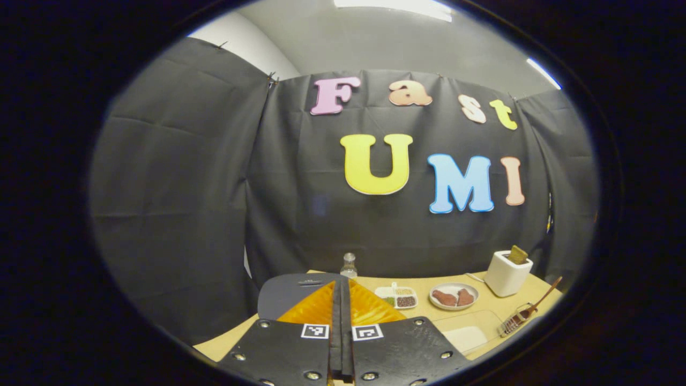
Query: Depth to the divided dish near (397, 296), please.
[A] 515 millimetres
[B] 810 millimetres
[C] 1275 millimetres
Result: [A]
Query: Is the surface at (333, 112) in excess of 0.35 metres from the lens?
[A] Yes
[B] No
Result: [A]
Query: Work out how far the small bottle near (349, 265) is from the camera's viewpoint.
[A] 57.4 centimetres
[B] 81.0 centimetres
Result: [A]
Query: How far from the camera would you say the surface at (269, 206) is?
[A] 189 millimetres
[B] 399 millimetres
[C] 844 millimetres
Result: [C]
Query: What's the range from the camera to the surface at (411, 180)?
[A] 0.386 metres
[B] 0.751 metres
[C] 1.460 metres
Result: [B]
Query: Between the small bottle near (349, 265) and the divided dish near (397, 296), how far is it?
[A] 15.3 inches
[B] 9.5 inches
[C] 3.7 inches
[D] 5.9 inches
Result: [B]
